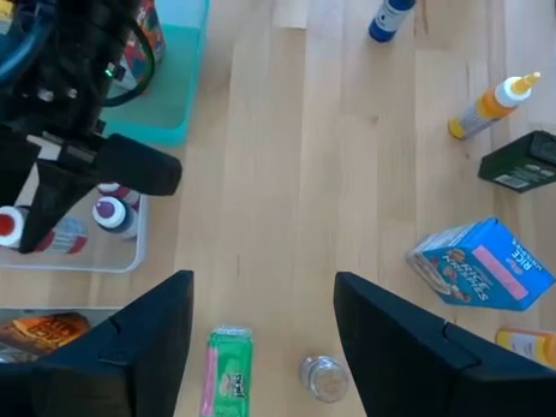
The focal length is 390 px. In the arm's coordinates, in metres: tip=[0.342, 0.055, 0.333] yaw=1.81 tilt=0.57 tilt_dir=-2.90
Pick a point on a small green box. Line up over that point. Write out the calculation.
Small green box: at (542, 158)
Where the gripper would land: (236, 304)
Error right in the image ≈ 0.308 m
Error up in the image ≈ 0.144 m
Image right, in the arm's axes = (cos(yaw), sin(yaw)) = (cos(1.81), sin(1.81)) = (-0.237, 0.972)
Image up, in the arm's axes = (-sin(yaw), cos(yaw)) = (-0.972, -0.237)
Move = error right * image right + error up * image up = 0.308 * (-0.237, 0.972) + 0.144 * (-0.972, -0.237) = (-0.213, 0.265) m
Target = tip + move = (0.342, 0.055) + (-0.213, 0.265) = (0.129, 0.320) m
Length of the move = sqrt((-0.213)^2 + 0.265^2) = 0.340 m
Lined up before moving (within 0.02 m)? 0.340 >= 0.02, so no
